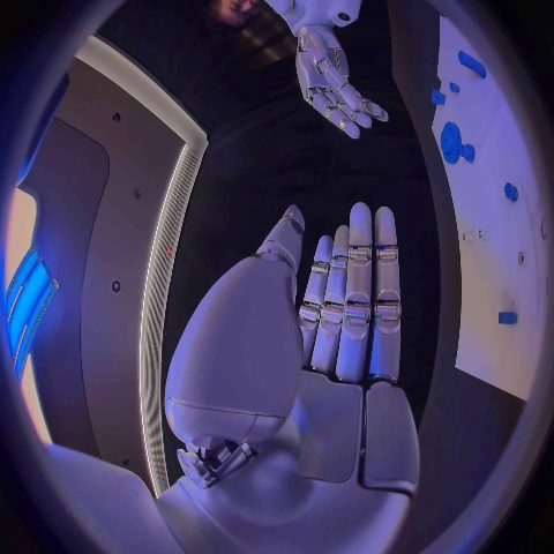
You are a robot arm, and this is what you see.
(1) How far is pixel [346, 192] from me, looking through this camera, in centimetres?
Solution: Close to 58 cm.
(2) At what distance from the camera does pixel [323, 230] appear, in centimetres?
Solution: About 61 cm from the camera.
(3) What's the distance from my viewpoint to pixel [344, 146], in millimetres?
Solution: The depth is 606 mm.
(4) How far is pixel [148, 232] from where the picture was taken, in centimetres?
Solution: Estimated at 102 cm.
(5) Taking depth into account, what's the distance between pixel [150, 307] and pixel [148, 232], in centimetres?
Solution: Somewhere around 51 cm.
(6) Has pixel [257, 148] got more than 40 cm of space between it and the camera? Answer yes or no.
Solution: yes
